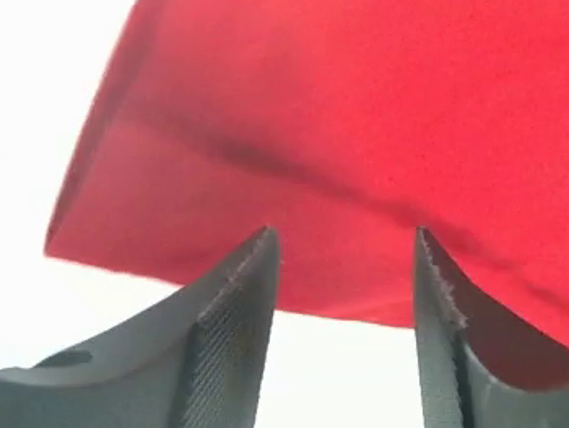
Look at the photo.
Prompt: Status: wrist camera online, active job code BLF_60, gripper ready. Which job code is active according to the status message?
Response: The active job code is BLF_60.

Prompt: 10 cm — is point x=17, y=238 closer than that to the camera?
Response: No.

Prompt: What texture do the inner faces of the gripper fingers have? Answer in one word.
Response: Ridged

Prompt: Depth reading at the red cloth at x=547, y=15 (centimeters)?
Response: About 26.7 cm.

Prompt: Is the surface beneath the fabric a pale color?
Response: Yes, it's white.

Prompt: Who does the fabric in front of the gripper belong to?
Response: Can't tell from the photo.

Prompt: I'd like to know the distance between point x=478, y=31 and the red cloth at x=547, y=15. [centimeters]
Response: About 3.7 cm.

